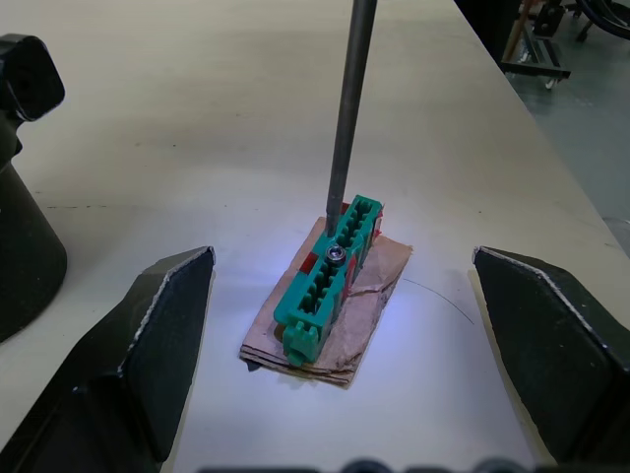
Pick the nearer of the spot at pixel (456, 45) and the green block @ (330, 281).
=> It's the green block @ (330, 281).
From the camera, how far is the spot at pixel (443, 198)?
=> Maybe 5.4 in.
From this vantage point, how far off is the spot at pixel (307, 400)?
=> 3.5 in or so.
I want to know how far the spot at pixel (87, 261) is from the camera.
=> Its depth is about 4.4 in.
